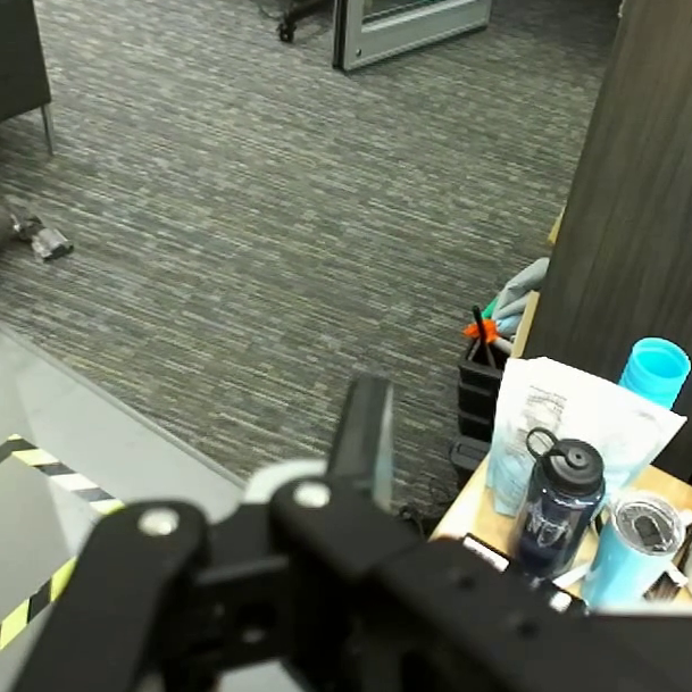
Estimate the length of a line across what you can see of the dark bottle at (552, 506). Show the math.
Real span ≈ 8.5 cm
Edges: (525, 497), (591, 519)
Apparent span = √((591 − 525)² + (519 − 497)²) = 70 px
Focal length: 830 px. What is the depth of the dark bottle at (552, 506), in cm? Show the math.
Depth = focal length × real span / apparent span = 830 × 8.5 / 70 = 100.8 cm
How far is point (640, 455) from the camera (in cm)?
106.5
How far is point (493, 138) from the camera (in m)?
3.808
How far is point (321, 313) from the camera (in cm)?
277.4
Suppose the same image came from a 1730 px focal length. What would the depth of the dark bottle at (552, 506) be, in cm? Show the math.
Depth = focal length × real span / apparent span = 1730 × 8.5 / 70 = 210.1 cm
